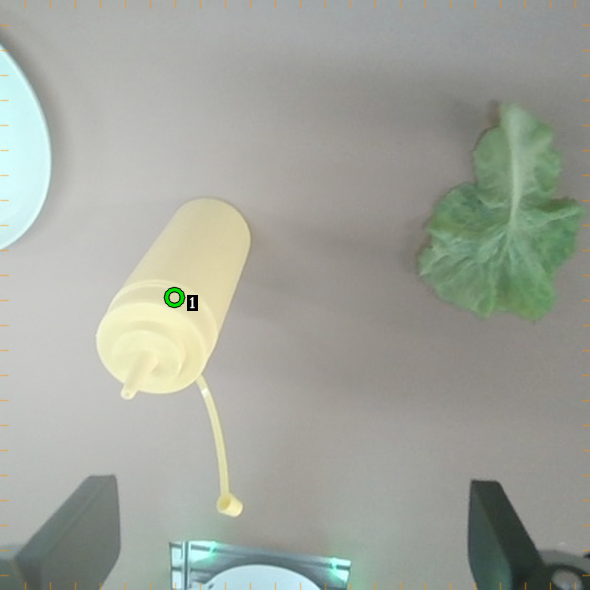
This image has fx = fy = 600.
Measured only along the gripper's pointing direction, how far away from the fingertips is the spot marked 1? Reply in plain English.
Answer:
Only counting the approach direction, the spot marked 1 is forward of the fingertip plane by 6.6 in.
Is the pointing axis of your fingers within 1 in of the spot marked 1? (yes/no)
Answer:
No
